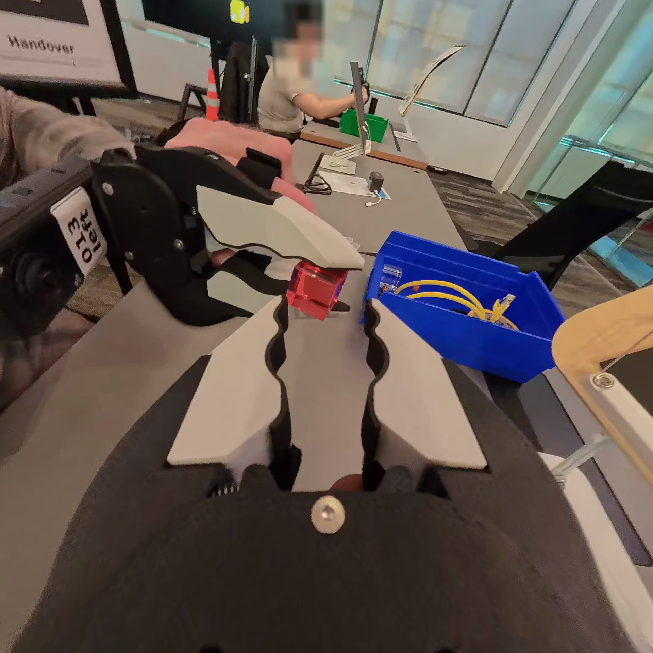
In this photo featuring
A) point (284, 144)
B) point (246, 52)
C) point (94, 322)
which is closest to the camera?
point (284, 144)

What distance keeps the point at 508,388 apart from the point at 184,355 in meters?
0.484

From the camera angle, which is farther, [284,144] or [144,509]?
[284,144]

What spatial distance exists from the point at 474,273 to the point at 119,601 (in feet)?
1.996

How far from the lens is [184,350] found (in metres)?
0.369

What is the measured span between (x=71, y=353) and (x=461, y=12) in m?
5.392

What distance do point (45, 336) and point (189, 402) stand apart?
43.8 centimetres

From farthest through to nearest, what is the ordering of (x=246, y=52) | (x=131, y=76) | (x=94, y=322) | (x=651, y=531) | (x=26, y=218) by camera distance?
(x=246, y=52) → (x=131, y=76) → (x=94, y=322) → (x=651, y=531) → (x=26, y=218)

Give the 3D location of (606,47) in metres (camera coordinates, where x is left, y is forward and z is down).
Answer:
(-3.341, 3.264, -3.325)

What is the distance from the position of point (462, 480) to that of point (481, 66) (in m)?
5.534

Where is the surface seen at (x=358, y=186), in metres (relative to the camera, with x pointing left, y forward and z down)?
(-0.136, 1.173, -0.601)

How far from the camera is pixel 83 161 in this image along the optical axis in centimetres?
15.6

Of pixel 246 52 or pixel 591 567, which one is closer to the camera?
pixel 591 567

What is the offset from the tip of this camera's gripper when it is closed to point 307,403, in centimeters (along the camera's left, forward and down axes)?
(2.4, 19.7, 11.3)

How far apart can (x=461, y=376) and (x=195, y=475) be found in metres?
0.078

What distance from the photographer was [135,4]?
3.216 m

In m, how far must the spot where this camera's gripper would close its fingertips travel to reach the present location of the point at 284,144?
0.101

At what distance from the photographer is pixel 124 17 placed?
3.312 meters

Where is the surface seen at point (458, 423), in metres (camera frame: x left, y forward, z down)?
(-0.034, 0.071, 0.025)

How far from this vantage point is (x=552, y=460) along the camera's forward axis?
1.156 feet

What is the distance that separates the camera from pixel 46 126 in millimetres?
255

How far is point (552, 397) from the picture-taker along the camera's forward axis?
1.428 ft

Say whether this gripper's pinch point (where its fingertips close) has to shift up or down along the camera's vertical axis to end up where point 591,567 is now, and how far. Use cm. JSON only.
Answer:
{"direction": "down", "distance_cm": 5.6}

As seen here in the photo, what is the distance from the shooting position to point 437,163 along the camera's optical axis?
4.517m

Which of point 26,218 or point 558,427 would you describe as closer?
point 26,218

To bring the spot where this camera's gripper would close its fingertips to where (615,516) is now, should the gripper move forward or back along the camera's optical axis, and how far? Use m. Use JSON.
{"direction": "forward", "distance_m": 0.167}

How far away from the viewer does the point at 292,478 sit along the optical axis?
28.4 centimetres
